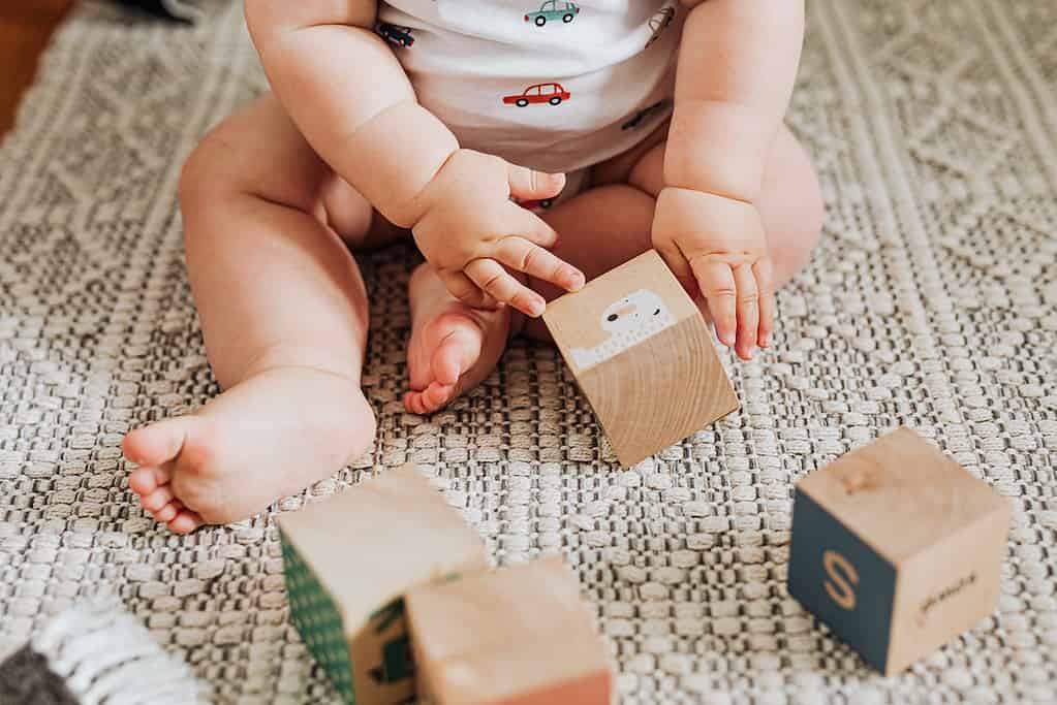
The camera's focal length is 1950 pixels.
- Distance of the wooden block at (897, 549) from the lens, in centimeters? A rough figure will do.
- I'd estimate 69 cm.
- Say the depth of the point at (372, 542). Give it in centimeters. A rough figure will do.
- 70 cm or so.
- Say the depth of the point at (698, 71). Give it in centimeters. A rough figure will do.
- It's about 86 cm away.
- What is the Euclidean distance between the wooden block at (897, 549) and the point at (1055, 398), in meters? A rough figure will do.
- It comes to 0.19 m.
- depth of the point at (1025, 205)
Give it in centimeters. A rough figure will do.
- Roughly 97 cm from the viewpoint.
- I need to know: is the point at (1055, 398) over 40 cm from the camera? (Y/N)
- Y
